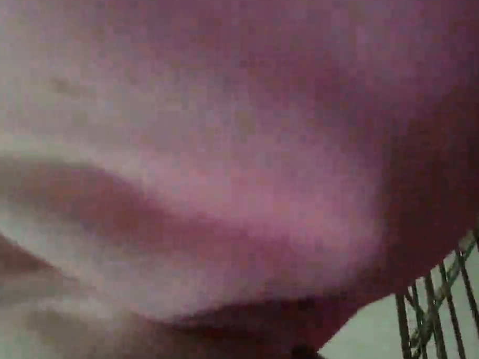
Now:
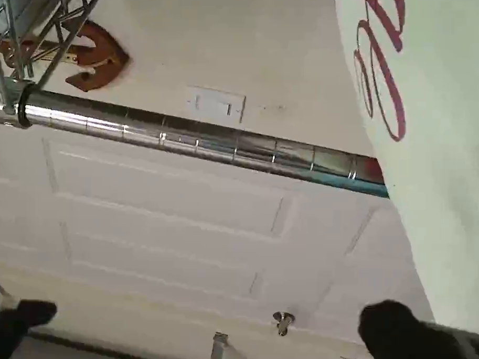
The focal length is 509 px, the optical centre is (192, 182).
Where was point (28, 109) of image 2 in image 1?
out of view
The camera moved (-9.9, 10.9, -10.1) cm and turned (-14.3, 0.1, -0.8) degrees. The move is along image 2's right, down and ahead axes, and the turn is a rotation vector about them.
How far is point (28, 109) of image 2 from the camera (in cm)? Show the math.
Same point in image 1: out of view, so can't triangulate
Estimated depth: about 36.1 cm
